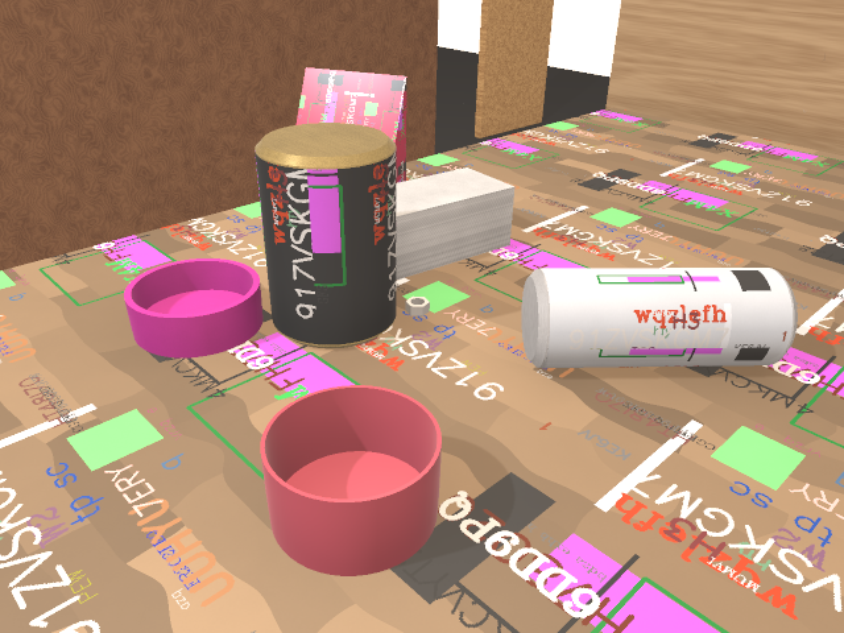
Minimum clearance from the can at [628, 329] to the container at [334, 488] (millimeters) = 91
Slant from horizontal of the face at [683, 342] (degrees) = 89
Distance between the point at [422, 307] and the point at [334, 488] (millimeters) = 156
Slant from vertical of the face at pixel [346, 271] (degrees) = 0
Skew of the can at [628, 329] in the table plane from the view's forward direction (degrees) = 87
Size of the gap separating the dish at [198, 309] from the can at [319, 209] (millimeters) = 6
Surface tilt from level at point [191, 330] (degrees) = 89
